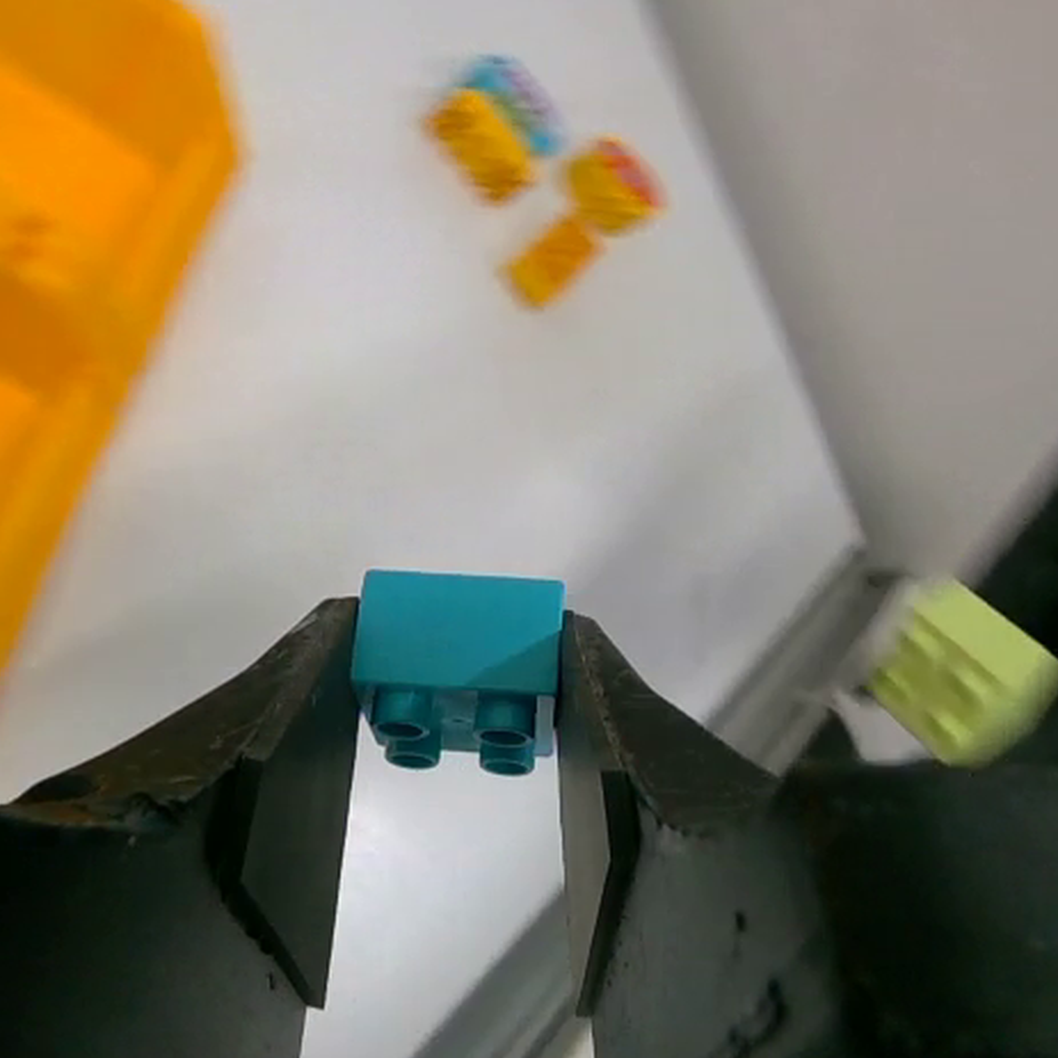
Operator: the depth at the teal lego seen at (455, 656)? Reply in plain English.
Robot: The photo places the teal lego seen at (455, 656) at a depth of 13.3 centimeters.
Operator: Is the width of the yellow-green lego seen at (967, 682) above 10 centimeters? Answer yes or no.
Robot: No
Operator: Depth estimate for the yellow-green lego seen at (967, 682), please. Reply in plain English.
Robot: From the viewpoint of this photo, the yellow-green lego seen at (967, 682) is 22.3 centimeters away.
